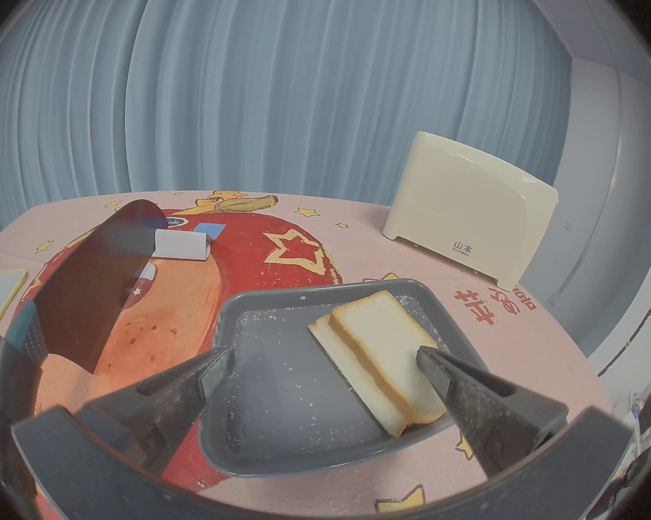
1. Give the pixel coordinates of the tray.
[281, 405]
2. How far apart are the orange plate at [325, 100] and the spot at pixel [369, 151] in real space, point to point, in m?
I can't spot any orange plate.
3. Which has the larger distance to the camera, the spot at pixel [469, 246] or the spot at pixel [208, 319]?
The spot at pixel [469, 246] lies farther out.
